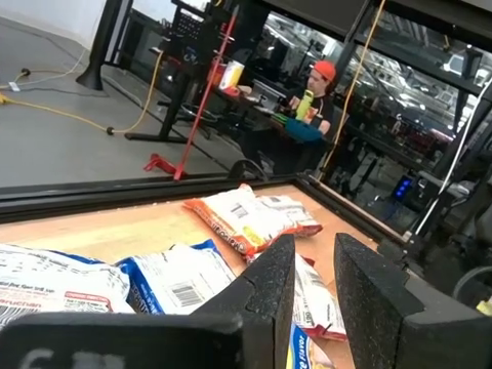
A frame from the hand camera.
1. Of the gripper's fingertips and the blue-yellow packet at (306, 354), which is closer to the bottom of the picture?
The blue-yellow packet at (306, 354)
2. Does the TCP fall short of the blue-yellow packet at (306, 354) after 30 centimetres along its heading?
Nope
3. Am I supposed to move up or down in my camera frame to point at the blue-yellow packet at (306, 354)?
Down
